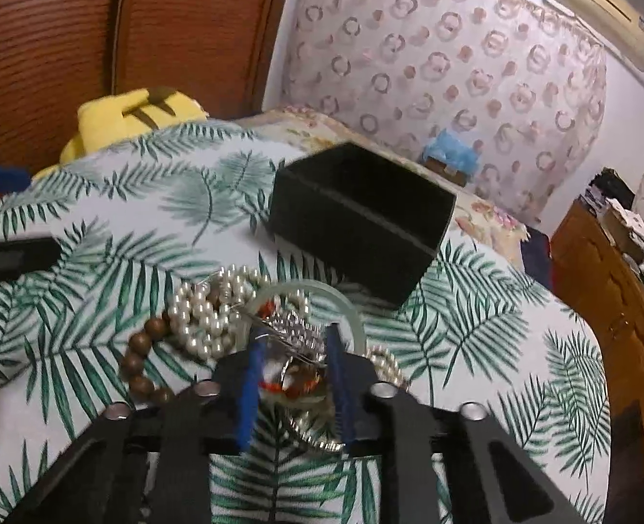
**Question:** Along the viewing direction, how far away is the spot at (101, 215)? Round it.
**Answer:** Approx. 8in

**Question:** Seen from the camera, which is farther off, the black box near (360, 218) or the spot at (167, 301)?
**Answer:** The black box near (360, 218)

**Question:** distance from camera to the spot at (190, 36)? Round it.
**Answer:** Approx. 29in

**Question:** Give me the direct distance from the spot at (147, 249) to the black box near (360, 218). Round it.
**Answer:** Approx. 6in

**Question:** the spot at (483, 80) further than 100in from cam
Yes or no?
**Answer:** No

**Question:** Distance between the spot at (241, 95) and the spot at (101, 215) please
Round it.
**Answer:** Approx. 48in

